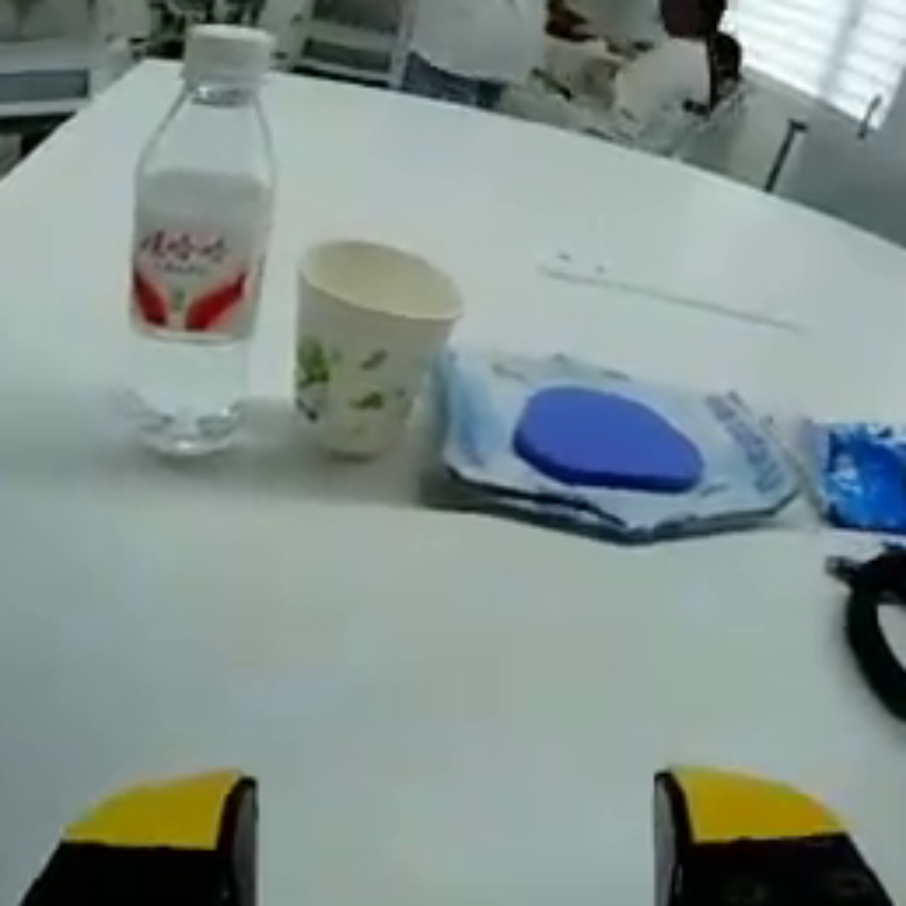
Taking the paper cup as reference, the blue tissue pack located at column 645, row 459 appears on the right side in the photo.
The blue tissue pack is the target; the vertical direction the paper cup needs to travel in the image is down.
